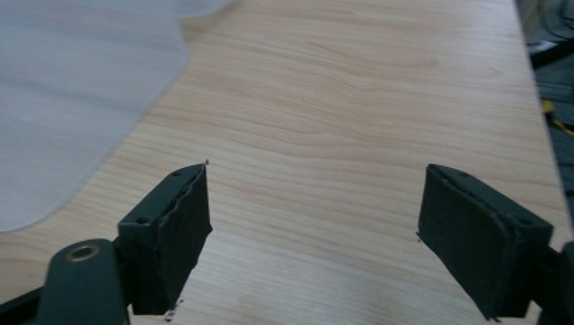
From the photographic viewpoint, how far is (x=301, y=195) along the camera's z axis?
0.158 meters

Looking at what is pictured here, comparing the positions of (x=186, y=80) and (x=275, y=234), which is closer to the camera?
(x=275, y=234)

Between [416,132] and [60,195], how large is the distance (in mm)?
204

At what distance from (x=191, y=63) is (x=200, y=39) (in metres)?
0.034

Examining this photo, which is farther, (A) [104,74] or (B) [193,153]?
(A) [104,74]

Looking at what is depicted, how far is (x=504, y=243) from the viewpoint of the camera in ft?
0.209

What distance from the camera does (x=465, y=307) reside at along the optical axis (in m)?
0.122

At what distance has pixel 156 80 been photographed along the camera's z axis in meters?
0.223

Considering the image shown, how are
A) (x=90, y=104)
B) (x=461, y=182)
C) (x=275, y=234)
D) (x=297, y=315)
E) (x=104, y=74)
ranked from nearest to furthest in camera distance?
(x=461, y=182), (x=297, y=315), (x=275, y=234), (x=90, y=104), (x=104, y=74)

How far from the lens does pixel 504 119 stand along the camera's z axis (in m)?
0.185

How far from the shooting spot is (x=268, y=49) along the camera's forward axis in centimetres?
24.3

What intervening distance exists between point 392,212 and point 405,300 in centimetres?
4.1

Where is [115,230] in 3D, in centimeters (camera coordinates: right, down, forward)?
(-8.4, 3.3, 14.9)

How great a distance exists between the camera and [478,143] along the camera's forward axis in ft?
0.572

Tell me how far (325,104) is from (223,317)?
13.7 cm

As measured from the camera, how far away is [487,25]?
9.91 inches

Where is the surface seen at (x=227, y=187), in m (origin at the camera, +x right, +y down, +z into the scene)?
(-0.032, 0.013, 0.163)

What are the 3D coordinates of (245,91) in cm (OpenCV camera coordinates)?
(-2.9, -4.9, 21.1)

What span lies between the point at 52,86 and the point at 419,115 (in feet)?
0.856

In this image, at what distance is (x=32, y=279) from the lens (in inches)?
5.38

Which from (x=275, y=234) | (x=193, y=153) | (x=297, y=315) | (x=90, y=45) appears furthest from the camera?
(x=90, y=45)

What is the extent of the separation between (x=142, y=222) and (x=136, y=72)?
0.203 m

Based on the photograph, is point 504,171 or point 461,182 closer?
point 461,182
